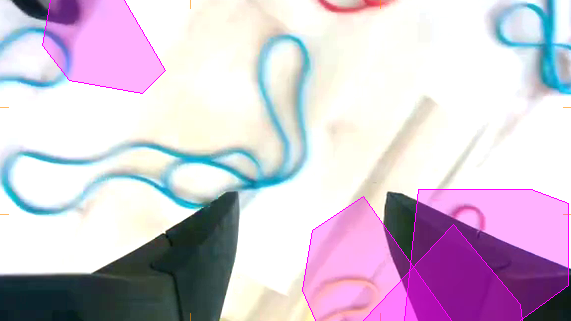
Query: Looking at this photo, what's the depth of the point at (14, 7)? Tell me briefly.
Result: Approximately 6.4 inches.
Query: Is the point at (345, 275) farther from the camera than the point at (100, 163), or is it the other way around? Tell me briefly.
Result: The point at (345, 275), by depth.
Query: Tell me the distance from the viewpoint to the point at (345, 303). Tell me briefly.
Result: Depth: 8.6 inches.
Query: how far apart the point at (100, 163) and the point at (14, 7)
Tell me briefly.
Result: Around 3.5 inches, point to point.
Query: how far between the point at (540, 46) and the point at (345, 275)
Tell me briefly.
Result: Looks like 7.2 inches.
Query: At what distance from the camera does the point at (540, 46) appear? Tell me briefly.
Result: Estimated at 7.3 inches.
